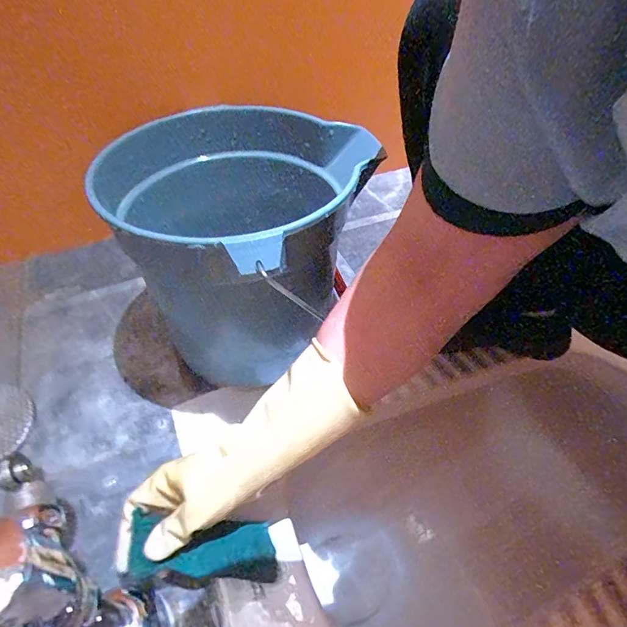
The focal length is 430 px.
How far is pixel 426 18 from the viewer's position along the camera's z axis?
0.325 m

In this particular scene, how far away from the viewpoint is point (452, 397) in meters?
0.596

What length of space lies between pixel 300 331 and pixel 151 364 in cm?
20.6

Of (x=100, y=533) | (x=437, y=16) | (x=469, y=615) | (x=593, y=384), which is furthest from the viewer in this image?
(x=593, y=384)

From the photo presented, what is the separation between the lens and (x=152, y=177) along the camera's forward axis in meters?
0.508

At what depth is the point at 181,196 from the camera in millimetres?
542

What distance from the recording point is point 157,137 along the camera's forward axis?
0.491 meters

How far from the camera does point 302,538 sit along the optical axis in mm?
573

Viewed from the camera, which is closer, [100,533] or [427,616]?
[100,533]

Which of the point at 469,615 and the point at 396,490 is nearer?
the point at 469,615

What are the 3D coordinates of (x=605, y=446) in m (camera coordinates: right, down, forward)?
(0.365, 0.166, 0.535)

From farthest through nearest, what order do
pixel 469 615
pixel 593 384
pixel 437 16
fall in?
pixel 593 384 > pixel 469 615 > pixel 437 16

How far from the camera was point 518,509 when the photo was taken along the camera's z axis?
0.543 m

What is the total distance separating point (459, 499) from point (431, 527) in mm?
51

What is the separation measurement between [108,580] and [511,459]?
487 millimetres

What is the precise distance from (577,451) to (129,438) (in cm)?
55.5

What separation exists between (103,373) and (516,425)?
555 millimetres

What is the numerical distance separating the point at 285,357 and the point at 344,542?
26.5cm

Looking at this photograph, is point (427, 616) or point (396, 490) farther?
point (396, 490)

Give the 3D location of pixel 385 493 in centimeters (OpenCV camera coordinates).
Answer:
(9.6, 24.3, 57.7)

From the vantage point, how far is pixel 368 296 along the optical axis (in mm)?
337

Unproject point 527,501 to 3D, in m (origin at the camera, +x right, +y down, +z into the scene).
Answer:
(0.272, 0.238, 0.544)

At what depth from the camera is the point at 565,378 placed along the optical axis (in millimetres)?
570
